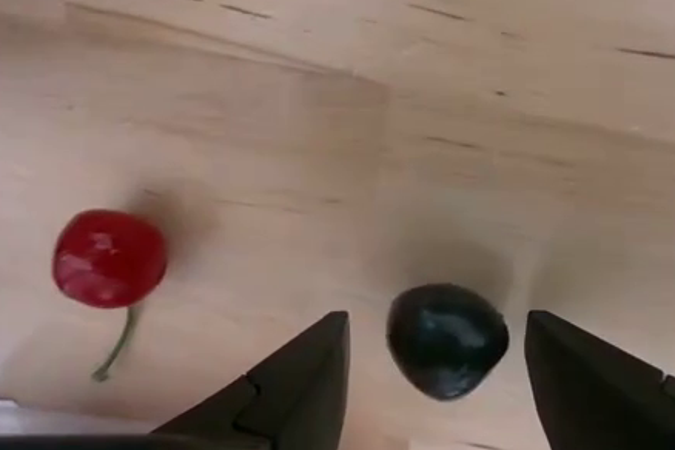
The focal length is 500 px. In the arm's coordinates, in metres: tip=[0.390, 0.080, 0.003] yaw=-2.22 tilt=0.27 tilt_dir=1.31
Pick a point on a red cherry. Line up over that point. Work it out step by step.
Red cherry: pixel (110, 258)
Spot straight below the gripper: (448, 330)
Error right in the image ≈ -0.077 m
Error up in the image ≈ 0.013 m
Image right, in the arm's axes = (cos(yaw), sin(yaw)) = (cos(-2.22), sin(-2.22)) = (-0.605, -0.797)
Image up, in the arm's axes = (-sin(yaw), cos(yaw)) = (0.797, -0.605)
Move = error right × image right + error up × image up = -0.077 × (-0.605, -0.797) + 0.013 × (0.797, -0.605) = (0.057, 0.054) m
Goal = tip + move = (0.390, 0.080) + (0.057, 0.054) = (0.447, 0.134) m
Distance to move = √(0.057² + 0.054²) = 0.079 m
Lined up already (within 0.02 m)? 0.079 ≥ 0.02, so no
